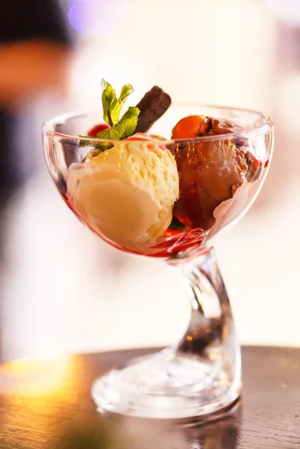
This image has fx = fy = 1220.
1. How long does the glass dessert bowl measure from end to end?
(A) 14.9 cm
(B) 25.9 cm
A
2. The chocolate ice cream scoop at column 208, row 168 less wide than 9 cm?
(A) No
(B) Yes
B
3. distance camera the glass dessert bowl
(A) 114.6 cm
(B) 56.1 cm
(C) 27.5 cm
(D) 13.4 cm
B
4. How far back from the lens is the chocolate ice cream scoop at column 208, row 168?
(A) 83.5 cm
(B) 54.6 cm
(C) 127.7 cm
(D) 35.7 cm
B
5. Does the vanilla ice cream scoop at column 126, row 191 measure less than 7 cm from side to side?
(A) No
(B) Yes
B
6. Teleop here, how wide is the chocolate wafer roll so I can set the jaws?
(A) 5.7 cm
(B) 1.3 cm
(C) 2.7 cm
B
